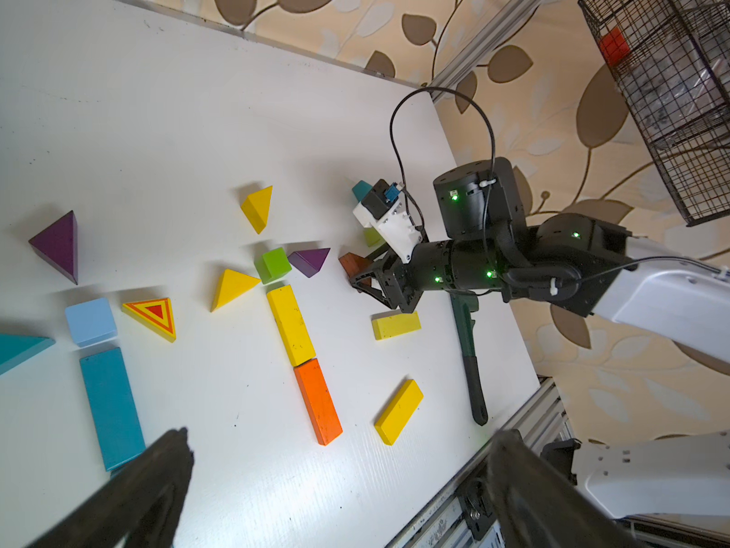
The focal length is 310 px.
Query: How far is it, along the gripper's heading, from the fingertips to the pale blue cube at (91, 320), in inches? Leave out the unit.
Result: 5.9
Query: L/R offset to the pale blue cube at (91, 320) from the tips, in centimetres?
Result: left 20.8
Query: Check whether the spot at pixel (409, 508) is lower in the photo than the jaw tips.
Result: yes
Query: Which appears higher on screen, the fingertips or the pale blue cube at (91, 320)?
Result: the pale blue cube at (91, 320)
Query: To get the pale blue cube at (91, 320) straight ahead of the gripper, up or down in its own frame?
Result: down
